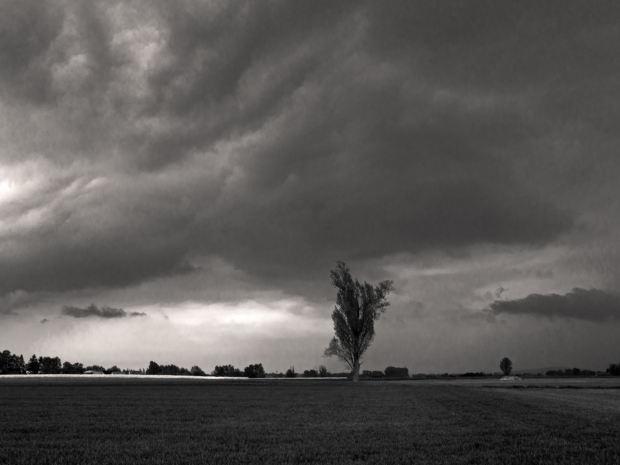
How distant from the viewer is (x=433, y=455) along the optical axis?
11359 mm

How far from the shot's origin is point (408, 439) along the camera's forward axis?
45.1ft

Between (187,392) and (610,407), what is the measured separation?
31.7 meters

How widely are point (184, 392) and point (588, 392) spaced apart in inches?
1464

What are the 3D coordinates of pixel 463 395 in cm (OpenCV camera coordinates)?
(1167, 1236, 3603)

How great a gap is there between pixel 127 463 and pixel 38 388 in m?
45.5

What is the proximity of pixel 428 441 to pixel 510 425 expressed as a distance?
530 centimetres

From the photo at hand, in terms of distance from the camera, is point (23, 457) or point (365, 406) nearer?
point (23, 457)

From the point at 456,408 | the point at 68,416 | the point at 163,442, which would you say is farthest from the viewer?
the point at 456,408

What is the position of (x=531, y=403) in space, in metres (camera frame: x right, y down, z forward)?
(12.78, 9.87, 27.41)

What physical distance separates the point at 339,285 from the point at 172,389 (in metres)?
37.4

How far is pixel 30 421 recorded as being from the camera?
58.9ft

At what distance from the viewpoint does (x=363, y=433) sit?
1502 cm

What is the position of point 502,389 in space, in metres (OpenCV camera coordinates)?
(20.04, 16.36, 49.53)

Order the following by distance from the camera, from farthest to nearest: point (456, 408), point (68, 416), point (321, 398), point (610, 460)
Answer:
point (321, 398), point (456, 408), point (68, 416), point (610, 460)

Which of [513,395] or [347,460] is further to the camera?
[513,395]

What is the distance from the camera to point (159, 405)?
25828 mm

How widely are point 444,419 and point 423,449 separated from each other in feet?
25.9

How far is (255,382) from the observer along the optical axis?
7381 cm

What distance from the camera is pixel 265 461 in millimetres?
10461

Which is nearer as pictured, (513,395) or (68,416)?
(68,416)

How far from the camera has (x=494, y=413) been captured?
21.5 meters

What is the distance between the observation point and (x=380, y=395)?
36.4 metres
